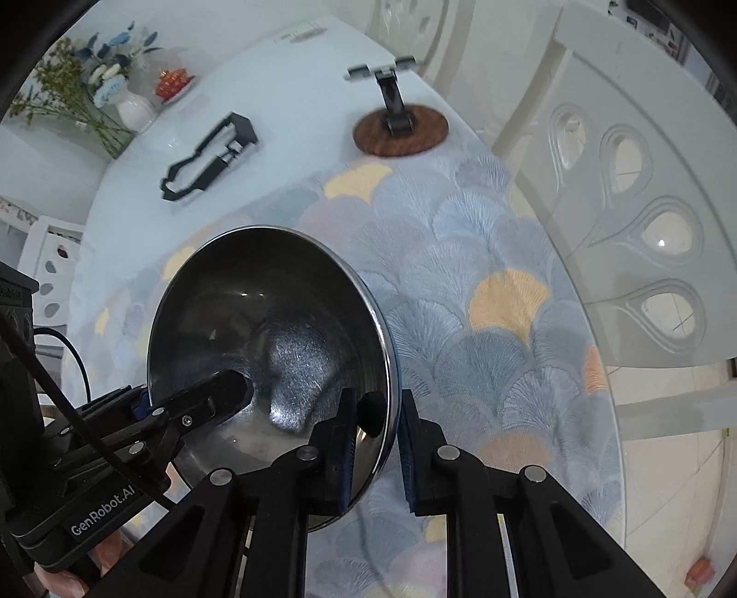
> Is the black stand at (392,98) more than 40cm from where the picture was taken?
nope
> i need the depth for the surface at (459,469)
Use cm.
6.8cm
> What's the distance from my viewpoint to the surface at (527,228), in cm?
17.0cm
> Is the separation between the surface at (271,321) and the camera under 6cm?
nope
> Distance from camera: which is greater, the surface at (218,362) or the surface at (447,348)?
the surface at (447,348)
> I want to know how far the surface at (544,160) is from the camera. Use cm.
20.6cm
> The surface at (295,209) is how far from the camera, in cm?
21.4cm
